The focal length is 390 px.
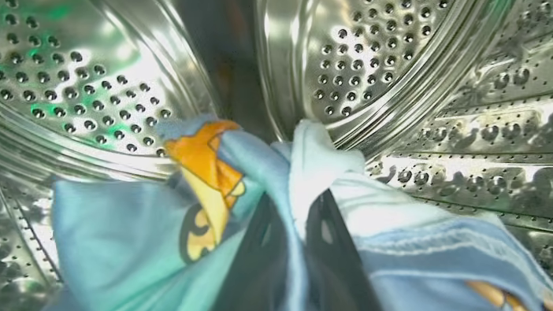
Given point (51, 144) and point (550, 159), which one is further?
point (51, 144)

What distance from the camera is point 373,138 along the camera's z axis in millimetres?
395

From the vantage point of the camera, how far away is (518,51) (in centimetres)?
29.4

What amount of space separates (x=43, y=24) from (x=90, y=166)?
0.135 meters

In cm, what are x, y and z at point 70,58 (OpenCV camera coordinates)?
(-17.8, -8.4, 34.2)

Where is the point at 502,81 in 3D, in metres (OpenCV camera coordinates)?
(0.187, -0.061, 0.305)

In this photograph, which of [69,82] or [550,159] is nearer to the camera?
[550,159]

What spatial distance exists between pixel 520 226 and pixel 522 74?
4.73 inches

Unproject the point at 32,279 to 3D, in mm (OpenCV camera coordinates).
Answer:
(-175, 89, 296)

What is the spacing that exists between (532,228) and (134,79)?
0.337 m

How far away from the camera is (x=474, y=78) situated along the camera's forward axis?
335mm

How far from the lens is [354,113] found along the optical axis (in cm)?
39.0

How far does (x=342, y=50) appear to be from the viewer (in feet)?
1.163

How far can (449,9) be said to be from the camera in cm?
33.0

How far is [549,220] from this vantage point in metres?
0.241

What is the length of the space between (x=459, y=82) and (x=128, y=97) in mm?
307

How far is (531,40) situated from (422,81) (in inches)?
4.05

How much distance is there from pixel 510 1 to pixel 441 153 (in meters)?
0.141

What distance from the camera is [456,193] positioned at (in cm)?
30.6

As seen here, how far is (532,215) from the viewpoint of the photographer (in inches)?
9.92
